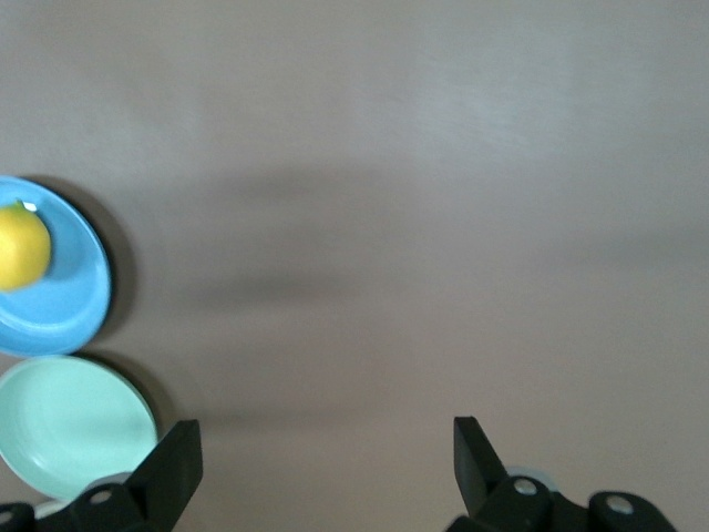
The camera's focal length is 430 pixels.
Should the gripper head right in the camera's view if it wants to get sideways closer to the lemon?
Answer: No
If you swept your gaze across the photo from one side edge to the other, which edge, right or left, should you start from to reach the lemon as early as possible?
Answer: Left
